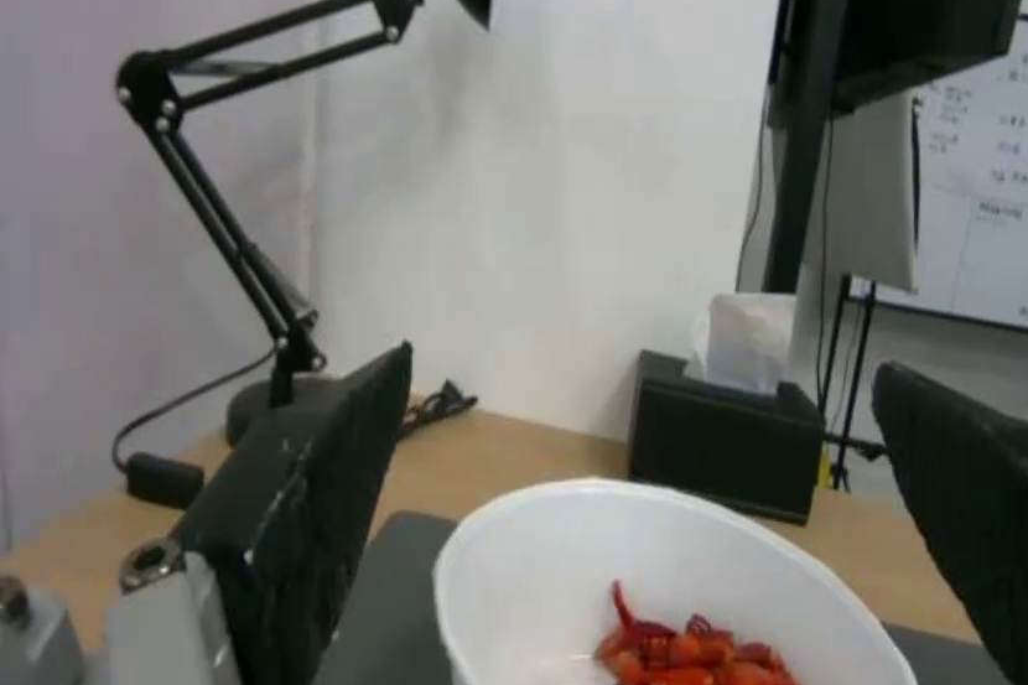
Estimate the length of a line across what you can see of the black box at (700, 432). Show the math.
Actual span ≈ 20.3 cm
Opposite edges: (633, 417), (819, 459)
Span in pixels = sqrt((819 - 633)^2 + (459 - 417)^2) = 191 px
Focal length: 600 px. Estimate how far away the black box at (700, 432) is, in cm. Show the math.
Depth = focal length * actual span / span in pixels = 600 * 20.3 / 191 = 63.8 cm
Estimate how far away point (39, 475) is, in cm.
79.7
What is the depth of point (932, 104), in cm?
250.2
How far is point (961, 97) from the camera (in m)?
2.49
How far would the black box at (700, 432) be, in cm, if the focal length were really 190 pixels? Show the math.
Depth = focal length * actual span / span in pixels = 190 * 20.3 / 191 = 20.2 cm
